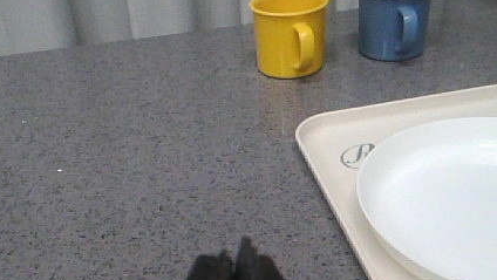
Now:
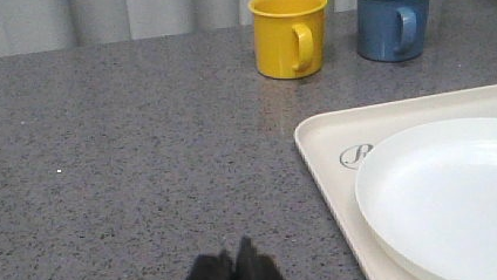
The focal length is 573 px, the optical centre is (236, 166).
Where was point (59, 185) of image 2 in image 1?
[59, 185]
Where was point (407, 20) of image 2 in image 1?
[408, 19]
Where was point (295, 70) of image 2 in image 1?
[296, 70]
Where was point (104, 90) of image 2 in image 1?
[105, 90]
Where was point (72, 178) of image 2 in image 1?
[72, 178]
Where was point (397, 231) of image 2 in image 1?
[399, 231]
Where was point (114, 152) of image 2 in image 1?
[115, 152]
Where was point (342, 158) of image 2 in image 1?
[344, 158]
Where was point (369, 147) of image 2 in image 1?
[371, 146]
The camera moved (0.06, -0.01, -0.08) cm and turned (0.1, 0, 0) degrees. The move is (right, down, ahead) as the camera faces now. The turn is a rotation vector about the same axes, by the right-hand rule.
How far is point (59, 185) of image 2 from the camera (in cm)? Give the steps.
Match in image 1: (59, 185)
Lens distortion: small
Corrected for the turn = (59, 185) rotated by (-0.1, 0, 0) degrees = (59, 186)
Shift in y = 186 - 185 = 1 px, too small to triangulate
Estimated depth ~ 43.8 cm
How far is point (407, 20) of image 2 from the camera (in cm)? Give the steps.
Match in image 1: (408, 19)
Lens distortion: small
Corrected for the turn = (408, 19) rotated by (-0.1, 0, 0) degrees = (408, 20)
Shift in x = 408 - 407 = 1 px, too small to triangulate
Estimated depth ~ 54.3 cm
